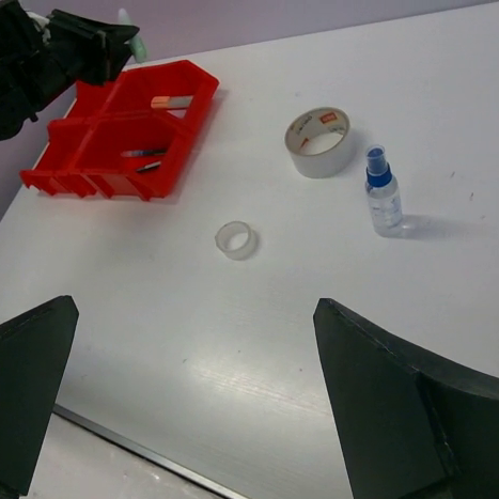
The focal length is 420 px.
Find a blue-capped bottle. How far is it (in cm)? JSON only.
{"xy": [381, 184], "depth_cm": 40.8}
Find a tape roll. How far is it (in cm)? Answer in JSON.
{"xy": [314, 123], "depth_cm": 57.9}
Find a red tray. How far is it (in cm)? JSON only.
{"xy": [110, 120], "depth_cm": 71.4}
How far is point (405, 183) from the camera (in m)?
0.501
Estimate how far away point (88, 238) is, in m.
0.714
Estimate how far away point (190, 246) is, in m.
0.604
